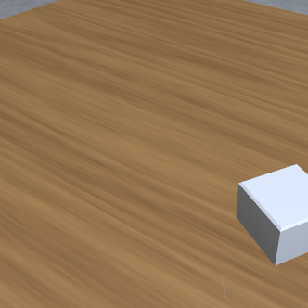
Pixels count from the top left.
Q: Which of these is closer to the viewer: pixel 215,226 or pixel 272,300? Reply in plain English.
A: From the camera's viewpoint, the closer of pixel 215,226 and pixel 272,300 is pixel 272,300.
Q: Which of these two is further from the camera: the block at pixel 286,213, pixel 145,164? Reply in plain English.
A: Of the block at pixel 286,213 and pixel 145,164, the more distant from the viewpoint is pixel 145,164.
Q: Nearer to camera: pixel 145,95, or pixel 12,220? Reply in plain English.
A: Of pixel 145,95 and pixel 12,220, the one in front from the camera's view is pixel 12,220.
